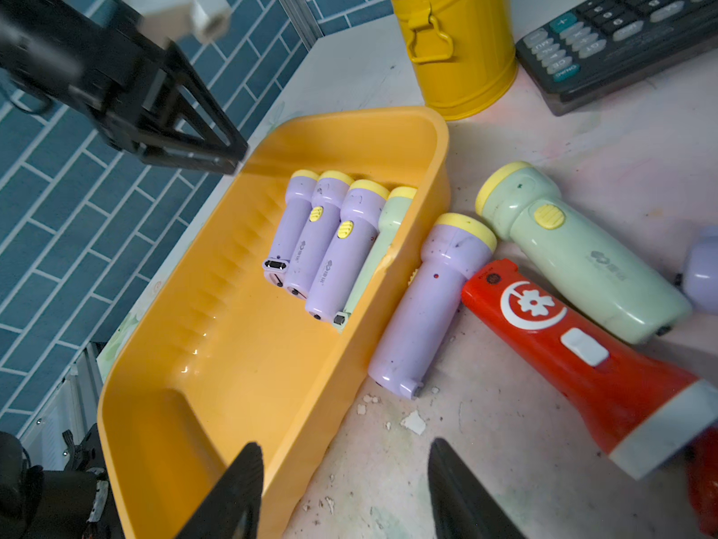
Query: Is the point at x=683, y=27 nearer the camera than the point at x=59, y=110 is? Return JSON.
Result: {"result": true}
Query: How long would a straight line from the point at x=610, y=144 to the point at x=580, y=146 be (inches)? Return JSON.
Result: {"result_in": 0.7}
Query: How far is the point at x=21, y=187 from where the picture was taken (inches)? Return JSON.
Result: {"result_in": 16.0}
